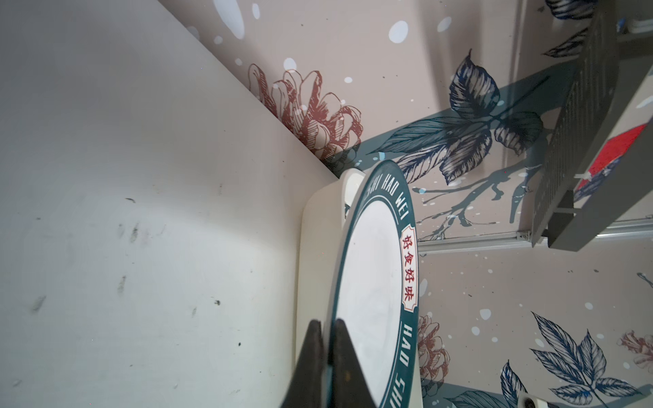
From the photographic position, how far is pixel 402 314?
0.690 feet

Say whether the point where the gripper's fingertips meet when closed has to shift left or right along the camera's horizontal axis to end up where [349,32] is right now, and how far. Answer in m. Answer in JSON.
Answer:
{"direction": "right", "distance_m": 0.030}

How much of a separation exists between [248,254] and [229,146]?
12.3 cm

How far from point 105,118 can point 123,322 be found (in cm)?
14.6

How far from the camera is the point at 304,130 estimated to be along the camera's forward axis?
41.5 centimetres

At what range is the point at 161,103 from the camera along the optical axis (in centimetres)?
21.8

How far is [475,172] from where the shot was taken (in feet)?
1.72

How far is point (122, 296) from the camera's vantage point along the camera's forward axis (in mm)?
167

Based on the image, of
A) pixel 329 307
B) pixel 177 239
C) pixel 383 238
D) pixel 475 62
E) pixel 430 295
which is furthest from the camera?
pixel 430 295

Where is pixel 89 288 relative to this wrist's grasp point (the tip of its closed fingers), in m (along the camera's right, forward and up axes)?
(-0.157, 0.059, -0.005)

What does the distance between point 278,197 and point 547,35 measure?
0.39m

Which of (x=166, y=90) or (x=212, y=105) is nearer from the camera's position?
(x=166, y=90)

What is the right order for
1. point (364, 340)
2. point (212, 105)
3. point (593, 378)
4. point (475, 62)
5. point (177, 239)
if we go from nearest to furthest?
point (364, 340) → point (177, 239) → point (212, 105) → point (475, 62) → point (593, 378)

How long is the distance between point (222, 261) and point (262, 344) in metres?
0.11

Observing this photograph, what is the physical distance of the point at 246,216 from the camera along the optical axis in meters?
0.28

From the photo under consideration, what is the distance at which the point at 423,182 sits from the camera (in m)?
0.56

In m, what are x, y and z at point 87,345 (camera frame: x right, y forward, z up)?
(-0.156, 0.150, -0.090)

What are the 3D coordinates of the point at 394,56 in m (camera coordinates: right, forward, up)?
(0.091, 0.300, 0.174)

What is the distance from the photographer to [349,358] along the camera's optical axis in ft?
0.24

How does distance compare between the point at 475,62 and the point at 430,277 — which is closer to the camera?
the point at 475,62

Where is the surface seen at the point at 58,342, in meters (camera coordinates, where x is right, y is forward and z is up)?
(-0.162, 0.140, -0.082)

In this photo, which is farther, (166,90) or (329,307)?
(166,90)

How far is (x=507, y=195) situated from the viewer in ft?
1.96

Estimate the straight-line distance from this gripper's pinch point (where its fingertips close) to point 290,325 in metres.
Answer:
0.25

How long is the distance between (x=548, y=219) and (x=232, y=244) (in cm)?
43.8

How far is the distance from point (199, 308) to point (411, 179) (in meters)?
0.50

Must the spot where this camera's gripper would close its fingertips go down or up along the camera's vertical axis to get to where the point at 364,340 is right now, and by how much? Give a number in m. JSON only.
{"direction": "down", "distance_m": 0.040}
